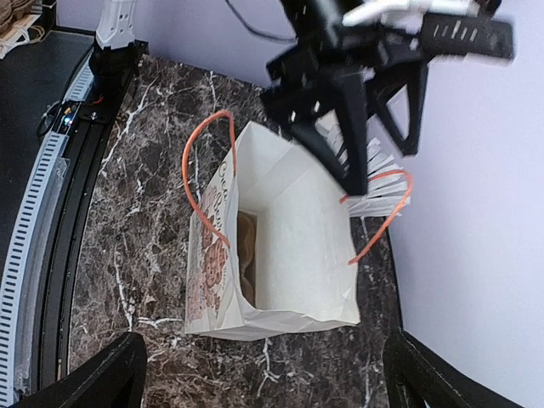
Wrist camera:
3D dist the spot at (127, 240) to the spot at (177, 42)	0.538 meters
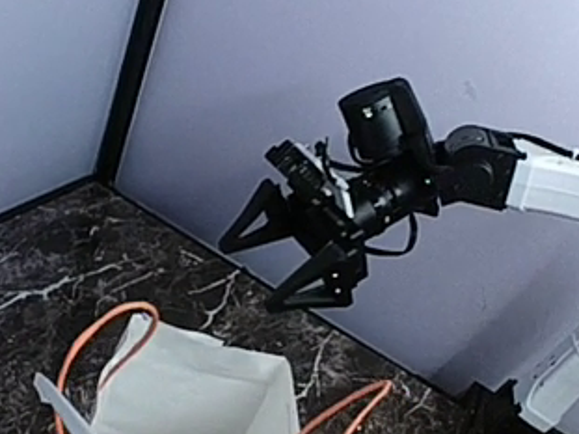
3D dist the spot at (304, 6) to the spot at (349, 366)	0.515 meters
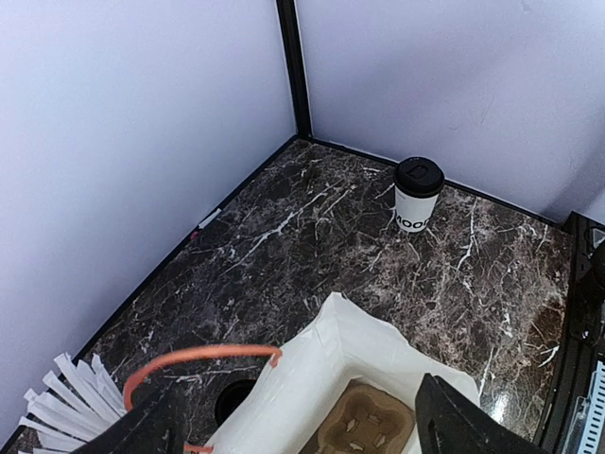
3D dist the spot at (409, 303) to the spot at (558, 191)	0.443 meters
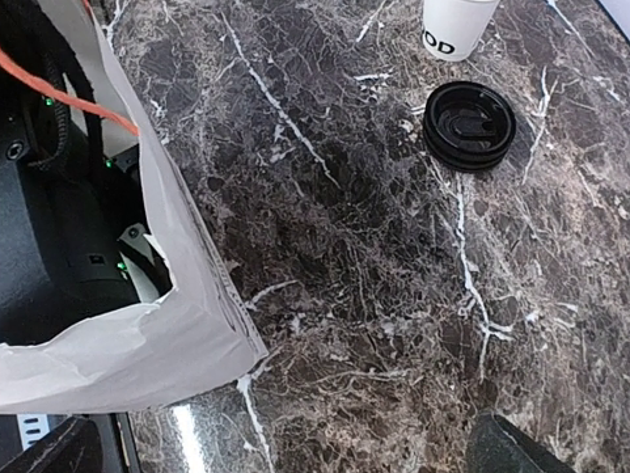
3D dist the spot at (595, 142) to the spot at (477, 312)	0.247 meters
